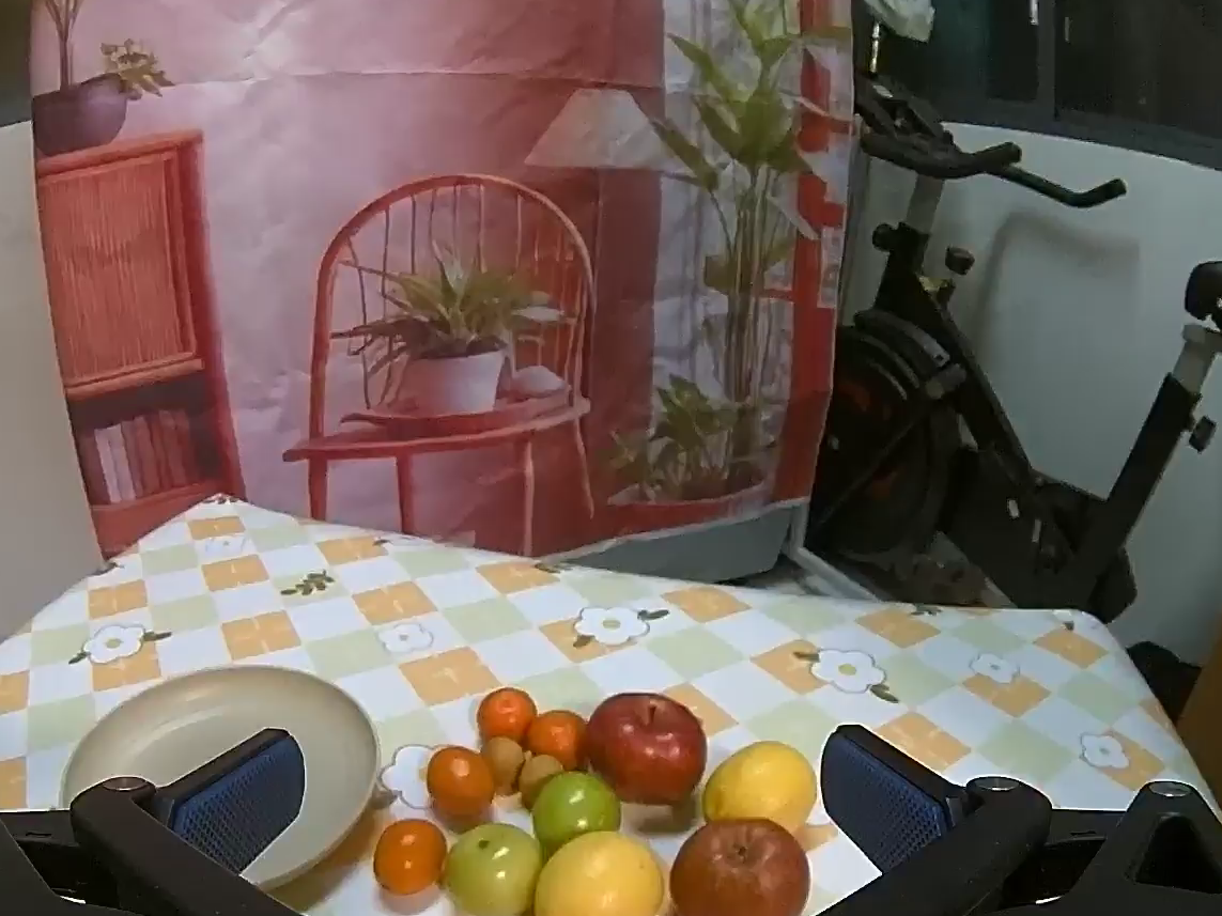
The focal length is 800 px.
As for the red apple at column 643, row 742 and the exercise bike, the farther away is the exercise bike.
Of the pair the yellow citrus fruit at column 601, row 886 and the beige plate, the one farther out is the beige plate.
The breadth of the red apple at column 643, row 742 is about 67 millimetres.
